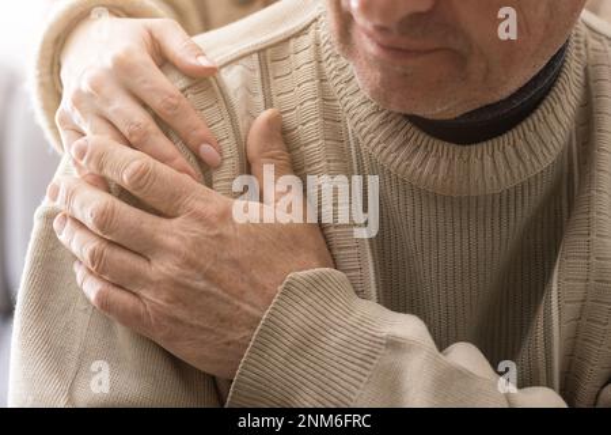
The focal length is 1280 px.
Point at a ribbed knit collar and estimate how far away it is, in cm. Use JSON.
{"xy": [454, 158], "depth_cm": 96.8}
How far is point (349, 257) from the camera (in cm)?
98.3
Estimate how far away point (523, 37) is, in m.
0.913
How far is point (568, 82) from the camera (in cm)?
99.4
